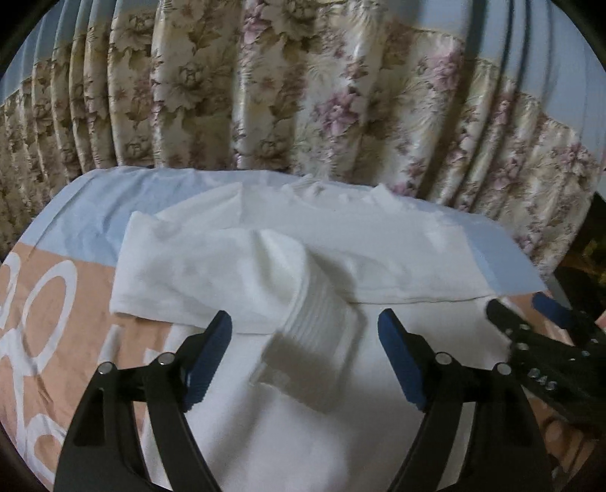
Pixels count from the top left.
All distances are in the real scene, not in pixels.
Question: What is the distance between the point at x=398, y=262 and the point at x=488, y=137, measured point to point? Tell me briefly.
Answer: The distance is about 21.1 in.

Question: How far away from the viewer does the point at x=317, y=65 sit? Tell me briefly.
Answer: It's 16.9 in away.

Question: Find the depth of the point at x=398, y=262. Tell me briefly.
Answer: Roughly 10.4 in from the viewpoint.

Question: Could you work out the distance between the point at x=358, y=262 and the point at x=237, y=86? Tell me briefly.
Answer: 18.9 in or so.

